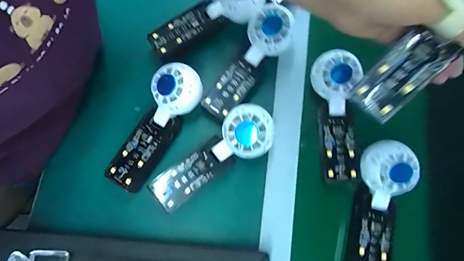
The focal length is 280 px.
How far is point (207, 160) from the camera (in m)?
0.325
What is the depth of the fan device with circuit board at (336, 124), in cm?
35.9
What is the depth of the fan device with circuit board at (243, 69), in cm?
36.7
